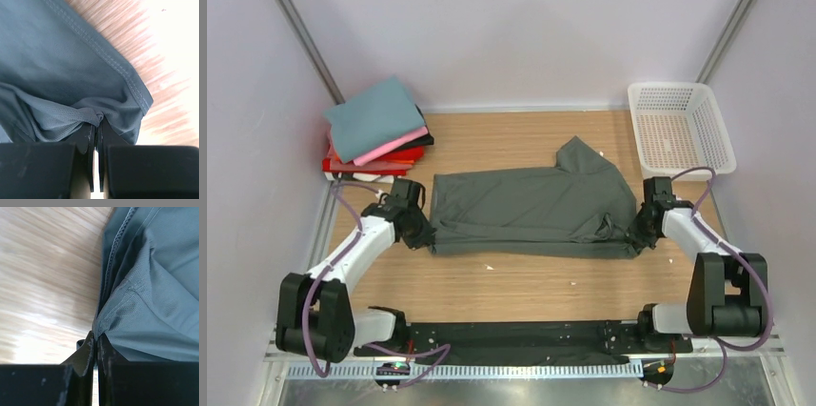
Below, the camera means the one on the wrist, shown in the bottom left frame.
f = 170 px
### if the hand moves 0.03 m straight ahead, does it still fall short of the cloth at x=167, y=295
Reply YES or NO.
YES

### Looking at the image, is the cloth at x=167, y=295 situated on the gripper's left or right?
The cloth at x=167, y=295? right.

